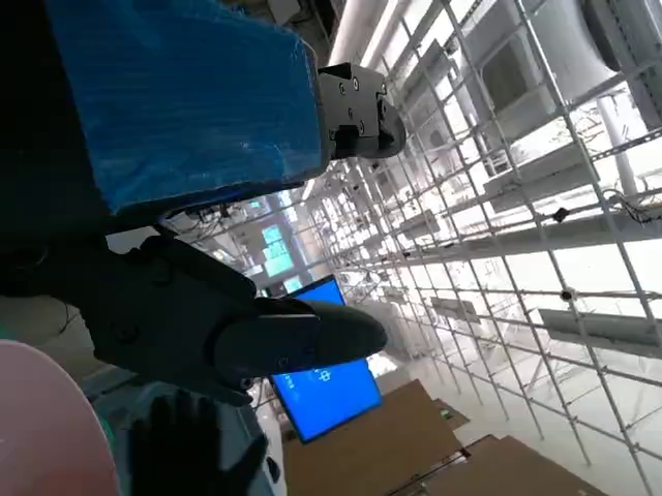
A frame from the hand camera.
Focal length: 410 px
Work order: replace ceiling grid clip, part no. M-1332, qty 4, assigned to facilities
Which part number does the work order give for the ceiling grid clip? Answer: The part number is M-1332.
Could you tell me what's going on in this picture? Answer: It's a tilted view past a robot gripper's dark fingers into a large indoor space with a grid hanging under the bright ceiling, a lit screen and some brown panels.
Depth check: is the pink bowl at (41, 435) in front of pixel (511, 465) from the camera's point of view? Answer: yes
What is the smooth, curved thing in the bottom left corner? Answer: Something pink and rounded, perhaps a bowl
